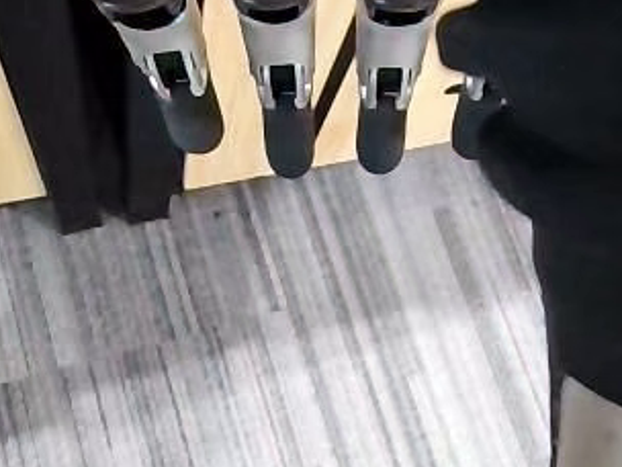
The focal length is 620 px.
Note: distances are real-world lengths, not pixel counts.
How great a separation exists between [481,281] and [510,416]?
0.154 metres

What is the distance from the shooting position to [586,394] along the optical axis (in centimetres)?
6.7

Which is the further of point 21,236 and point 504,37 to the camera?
point 21,236

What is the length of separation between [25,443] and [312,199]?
1.215 feet

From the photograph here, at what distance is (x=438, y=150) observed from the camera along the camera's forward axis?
2.439 ft

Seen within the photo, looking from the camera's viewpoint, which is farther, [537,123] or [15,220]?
[15,220]

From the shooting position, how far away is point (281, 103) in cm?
17.7

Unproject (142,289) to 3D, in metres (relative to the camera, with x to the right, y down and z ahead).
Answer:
(-0.167, 0.058, 0.627)

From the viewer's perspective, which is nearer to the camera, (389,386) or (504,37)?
(504,37)

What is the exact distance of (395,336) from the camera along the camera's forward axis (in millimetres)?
654

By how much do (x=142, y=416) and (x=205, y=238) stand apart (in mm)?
191

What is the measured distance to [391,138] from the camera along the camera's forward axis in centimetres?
18.6

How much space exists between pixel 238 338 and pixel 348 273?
13.9 centimetres

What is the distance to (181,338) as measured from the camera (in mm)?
616

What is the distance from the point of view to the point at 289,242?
67.3 centimetres

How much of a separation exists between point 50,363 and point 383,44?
1.750ft

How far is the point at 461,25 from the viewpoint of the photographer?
64 millimetres

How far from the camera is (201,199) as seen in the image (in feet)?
2.210

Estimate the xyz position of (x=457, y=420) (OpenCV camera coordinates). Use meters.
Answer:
(0.156, 0.200, 0.632)

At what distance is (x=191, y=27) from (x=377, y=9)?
0.042 m

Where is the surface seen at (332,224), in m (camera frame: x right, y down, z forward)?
(0.025, -0.009, 0.689)
